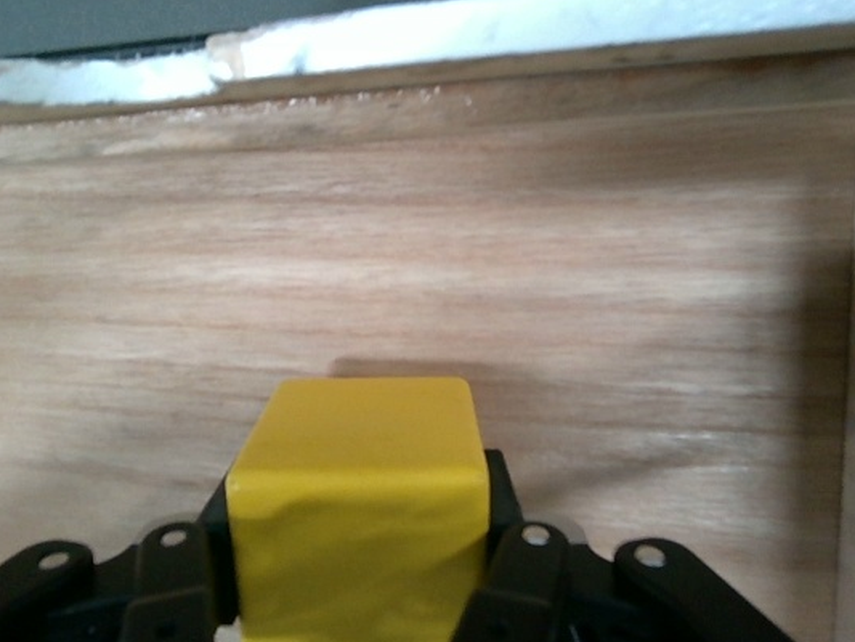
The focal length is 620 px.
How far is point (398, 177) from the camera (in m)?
0.163
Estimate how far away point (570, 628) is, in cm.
9.8
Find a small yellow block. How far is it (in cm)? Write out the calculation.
Pixel: (356, 480)
Edges: (230, 516), (488, 516)
Size in the image = 488 − 230 = 258 px
Physical size ≈ 4.9 cm
Distance = focal length × physical size ÷ size in the image = 620 × 4.9 ÷ 258 = 11.8 cm
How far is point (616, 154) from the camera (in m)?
0.154
